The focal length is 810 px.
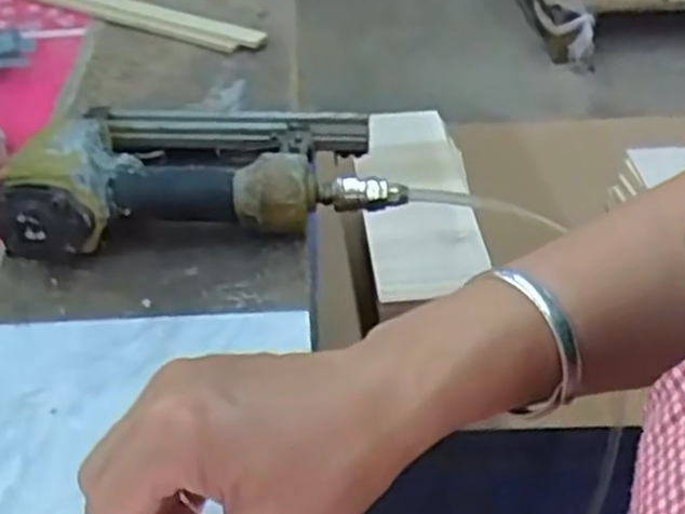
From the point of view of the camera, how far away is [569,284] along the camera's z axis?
320mm

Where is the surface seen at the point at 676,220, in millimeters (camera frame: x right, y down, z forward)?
(134, -15, 331)

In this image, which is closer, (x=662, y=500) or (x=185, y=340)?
(x=662, y=500)

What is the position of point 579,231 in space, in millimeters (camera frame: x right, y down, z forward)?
(100, -11, 346)

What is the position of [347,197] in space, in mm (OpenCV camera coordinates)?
(3, -38, 514)

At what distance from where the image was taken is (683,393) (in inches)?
8.10

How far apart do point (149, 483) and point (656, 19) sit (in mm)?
1960

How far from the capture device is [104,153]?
1.706ft

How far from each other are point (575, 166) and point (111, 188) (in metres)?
0.73

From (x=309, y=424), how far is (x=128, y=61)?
1.765 feet

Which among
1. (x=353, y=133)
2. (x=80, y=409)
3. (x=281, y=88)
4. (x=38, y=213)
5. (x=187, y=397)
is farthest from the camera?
(x=281, y=88)

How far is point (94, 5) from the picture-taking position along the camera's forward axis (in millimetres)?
779

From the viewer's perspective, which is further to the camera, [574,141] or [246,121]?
[574,141]

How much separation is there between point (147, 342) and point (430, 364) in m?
0.22

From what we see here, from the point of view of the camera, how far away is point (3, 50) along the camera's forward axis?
69.1 centimetres

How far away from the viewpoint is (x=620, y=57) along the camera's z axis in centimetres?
194.5

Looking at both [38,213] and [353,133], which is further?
[353,133]

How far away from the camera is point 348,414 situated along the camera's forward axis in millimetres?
274

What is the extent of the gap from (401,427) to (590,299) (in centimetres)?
9.3

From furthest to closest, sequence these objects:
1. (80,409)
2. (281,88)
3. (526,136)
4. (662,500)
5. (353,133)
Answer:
1. (526,136)
2. (281,88)
3. (353,133)
4. (80,409)
5. (662,500)

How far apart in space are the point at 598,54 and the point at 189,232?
5.388 ft

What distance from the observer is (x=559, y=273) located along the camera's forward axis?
1.067 feet

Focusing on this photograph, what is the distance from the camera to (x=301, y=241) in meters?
0.53
